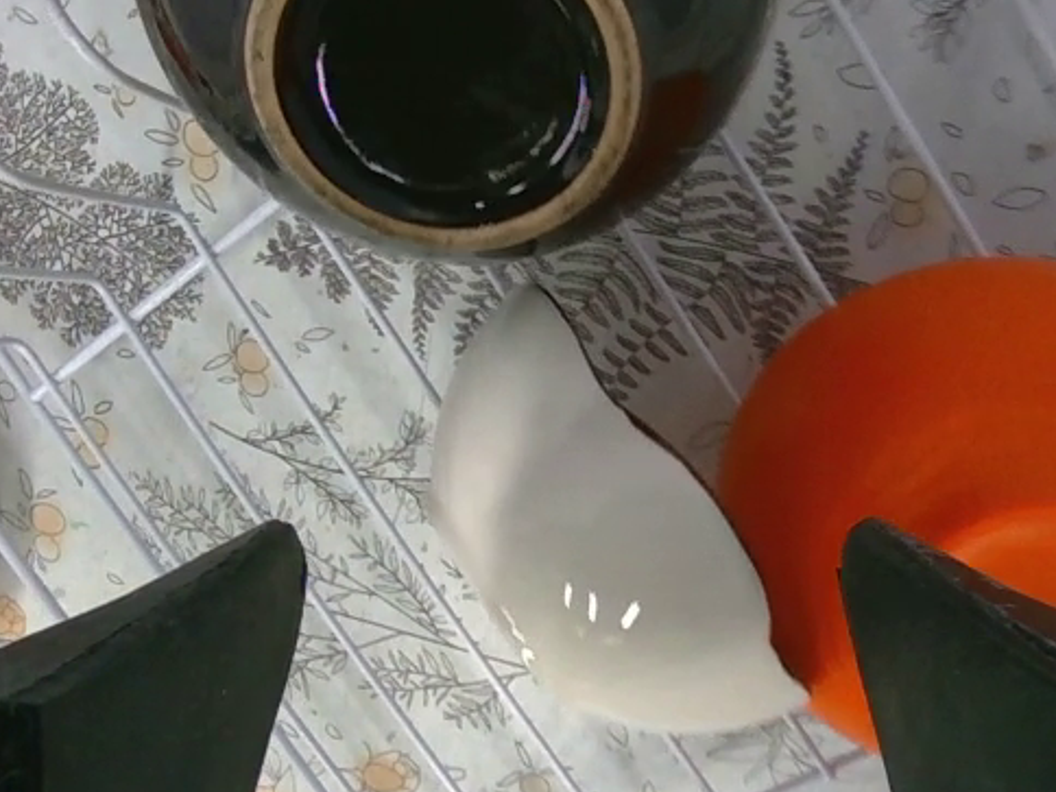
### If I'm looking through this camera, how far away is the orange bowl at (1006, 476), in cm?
15.4 cm

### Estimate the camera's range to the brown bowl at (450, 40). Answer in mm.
122 mm

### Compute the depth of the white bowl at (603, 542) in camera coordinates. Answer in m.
0.163 m

